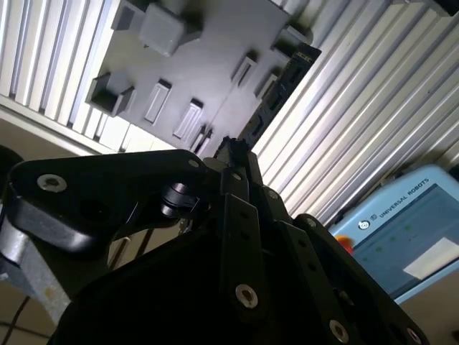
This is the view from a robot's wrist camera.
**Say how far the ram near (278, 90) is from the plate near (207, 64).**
8.8 inches.

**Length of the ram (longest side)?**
2.3 inches.

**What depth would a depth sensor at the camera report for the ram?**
5.9 inches.

